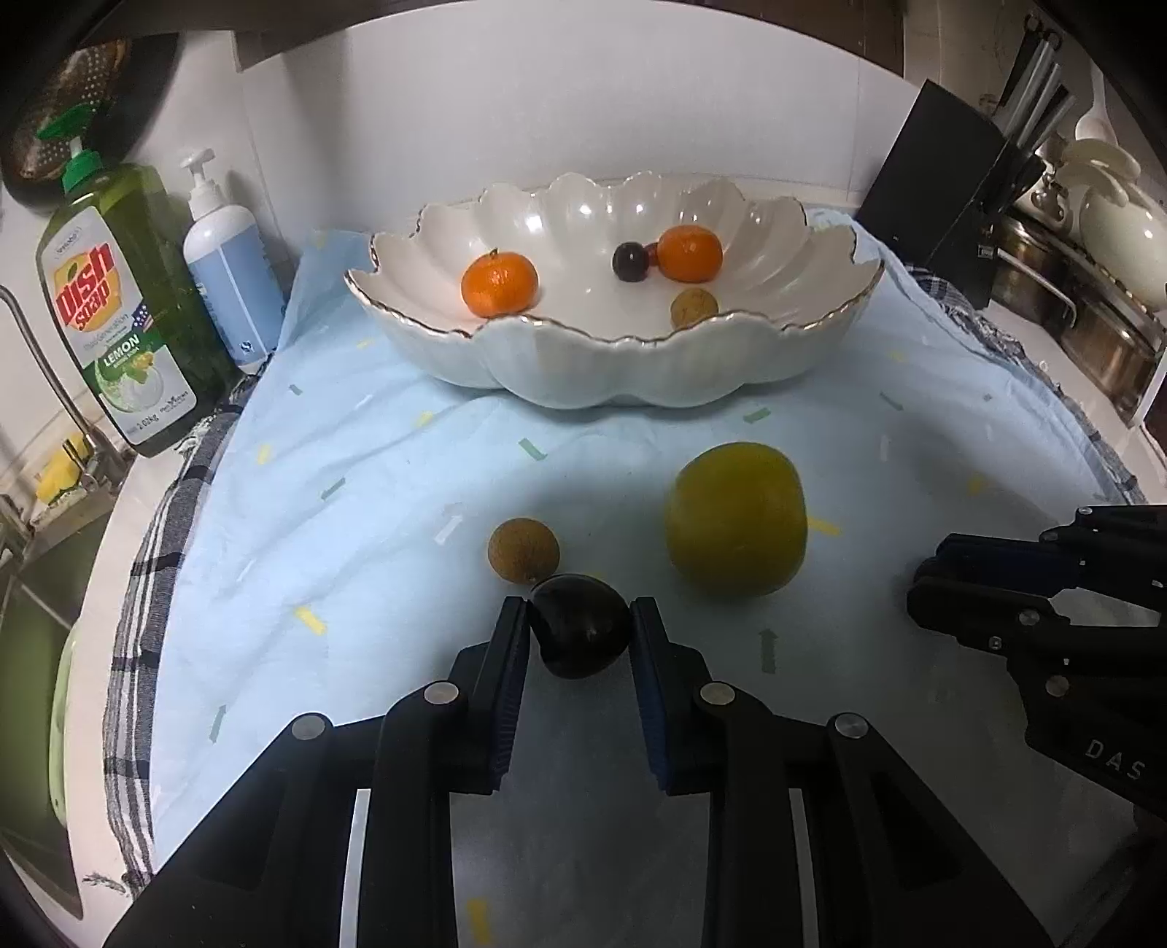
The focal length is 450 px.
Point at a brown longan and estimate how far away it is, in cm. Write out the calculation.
Position in the image: (524, 550)
Edges: (487, 551), (560, 551)
Size in the image = 560 - 487 = 73 px
Real size ≈ 2.3 cm
Distance = focal length · real size / size in the image = 450 · 2.3 / 73 = 14.2 cm
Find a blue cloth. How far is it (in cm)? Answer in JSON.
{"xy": [364, 496], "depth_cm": 17.3}
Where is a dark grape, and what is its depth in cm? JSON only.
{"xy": [630, 261], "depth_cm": 26.6}
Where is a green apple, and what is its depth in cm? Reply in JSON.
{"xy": [735, 530], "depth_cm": 11.3}
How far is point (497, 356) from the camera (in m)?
0.14
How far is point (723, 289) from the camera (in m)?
0.26
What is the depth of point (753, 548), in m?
0.11
